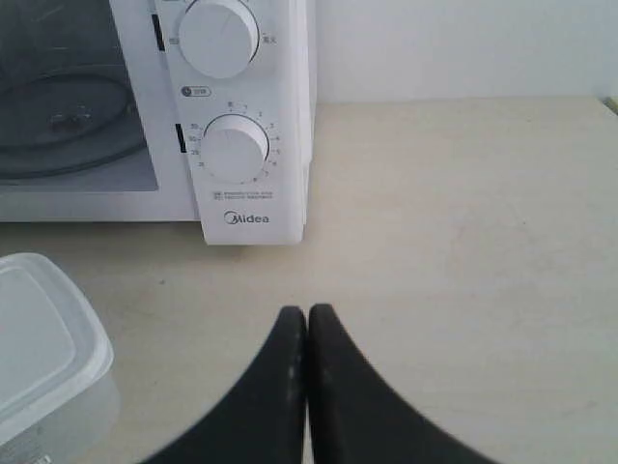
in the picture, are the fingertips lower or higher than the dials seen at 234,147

lower

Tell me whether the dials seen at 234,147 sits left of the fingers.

yes

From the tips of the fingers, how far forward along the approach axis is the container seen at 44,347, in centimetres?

12 centimetres

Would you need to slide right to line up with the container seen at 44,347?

no

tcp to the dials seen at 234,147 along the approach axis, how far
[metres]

0.22 metres

